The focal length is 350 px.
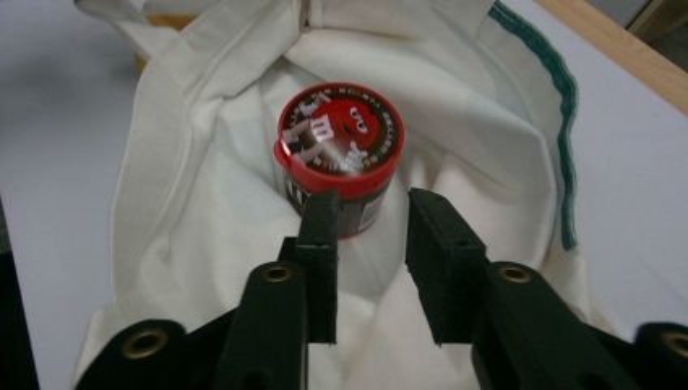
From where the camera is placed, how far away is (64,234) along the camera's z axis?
0.218 m

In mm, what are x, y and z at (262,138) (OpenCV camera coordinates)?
(-56, -40, 245)

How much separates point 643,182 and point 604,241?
0.070 meters

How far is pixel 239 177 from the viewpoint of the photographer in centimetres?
20.2

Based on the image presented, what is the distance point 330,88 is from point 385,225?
0.095 m

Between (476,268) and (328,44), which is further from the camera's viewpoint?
(328,44)

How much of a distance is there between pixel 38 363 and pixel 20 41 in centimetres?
26.6

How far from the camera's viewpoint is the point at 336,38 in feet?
0.831

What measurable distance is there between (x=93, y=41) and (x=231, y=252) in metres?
0.254

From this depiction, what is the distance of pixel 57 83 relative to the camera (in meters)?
0.275

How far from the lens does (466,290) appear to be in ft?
0.249

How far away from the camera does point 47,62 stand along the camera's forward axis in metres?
0.284

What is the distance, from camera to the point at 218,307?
0.174 meters

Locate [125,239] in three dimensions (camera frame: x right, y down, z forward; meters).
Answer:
(-0.100, 0.020, 0.161)

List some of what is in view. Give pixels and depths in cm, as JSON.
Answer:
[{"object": "red-lidded candy jar", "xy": [341, 150], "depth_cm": 16.9}]

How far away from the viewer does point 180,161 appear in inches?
7.56

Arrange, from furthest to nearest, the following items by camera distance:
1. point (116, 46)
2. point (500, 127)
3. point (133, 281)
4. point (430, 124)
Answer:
point (116, 46)
point (430, 124)
point (500, 127)
point (133, 281)

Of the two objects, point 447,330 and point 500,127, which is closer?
point 447,330
